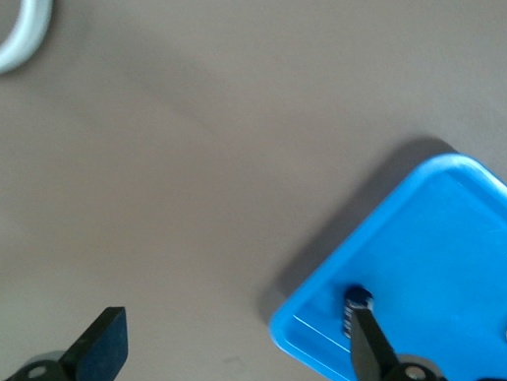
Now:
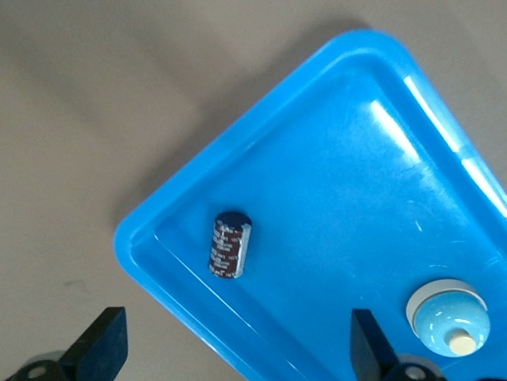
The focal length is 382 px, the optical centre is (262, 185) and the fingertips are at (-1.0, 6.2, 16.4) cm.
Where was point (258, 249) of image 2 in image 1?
[378, 311]
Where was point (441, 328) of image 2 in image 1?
out of view
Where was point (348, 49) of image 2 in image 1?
[431, 170]
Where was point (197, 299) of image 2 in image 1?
[337, 359]
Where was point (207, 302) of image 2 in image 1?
[345, 359]
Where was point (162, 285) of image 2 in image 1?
[311, 355]
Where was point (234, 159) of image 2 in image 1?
[355, 255]
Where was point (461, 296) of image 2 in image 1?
out of view
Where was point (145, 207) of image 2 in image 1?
[290, 302]
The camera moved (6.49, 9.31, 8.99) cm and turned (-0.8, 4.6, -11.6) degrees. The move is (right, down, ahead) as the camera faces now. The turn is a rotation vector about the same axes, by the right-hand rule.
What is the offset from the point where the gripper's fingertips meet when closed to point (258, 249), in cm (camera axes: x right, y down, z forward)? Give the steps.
Match in image 1: (378, 311)
Lens distortion: small
Corrected for the turn = (378, 311) rotated by (0.8, -4.6, 11.6) degrees = (319, 320)
Parallax in y = 320 - 249 = 71 px
Pixels from centre = 320 - 185 = 135 px
Depth = (focal length × move down - pixels from centre × move ahead) / parallax = (382 × 9.31 - 135 × 8.99) / 71 = (3556.42 - 1213.65) / 71 = 2342.77 / 71 = 33.0 cm
Right of the camera = (x - centre x) × depth / focal length = (258 - 262) × 33.0 / 382 = -0.3 cm
Down from the camera = (y - centre y) × depth / focal length = (249 - 185) × 33.0 / 382 = 5.5 cm
From the fingertips = (right, down, depth) - fingertips = (-0.3, 5.5, 33.0) - (-1.0, 6.2, 16.4) = (0.7, -0.7, 16.6) cm
Would the fingertips close on that exact spot? no
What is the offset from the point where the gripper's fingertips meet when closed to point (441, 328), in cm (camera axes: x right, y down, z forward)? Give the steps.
Match in image 1: out of view, so can't triangulate
Depth ≈ 30.6 cm
Right of the camera ≈ 14.5 cm
Down from the camera ≈ 11.6 cm
From the fingertips = (right, down, depth) - fingertips = (14.5, 11.6, 30.6) - (-1.0, 6.2, 16.4) = (15.5, 5.4, 14.2) cm
Would the fingertips close on that exact spot? no
